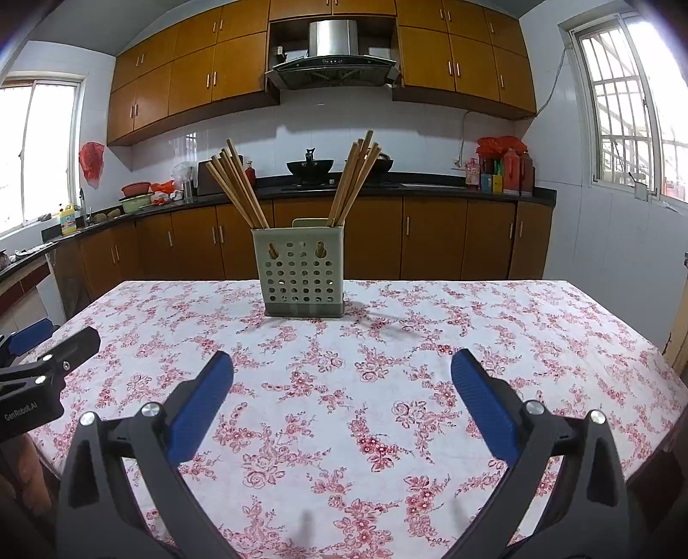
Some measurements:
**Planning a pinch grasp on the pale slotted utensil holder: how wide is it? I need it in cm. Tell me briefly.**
Around 12.6cm across.

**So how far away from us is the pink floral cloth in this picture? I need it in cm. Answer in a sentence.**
It's 19.8cm away.

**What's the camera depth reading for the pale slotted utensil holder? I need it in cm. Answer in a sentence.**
The pale slotted utensil holder sits about 38.6cm away.

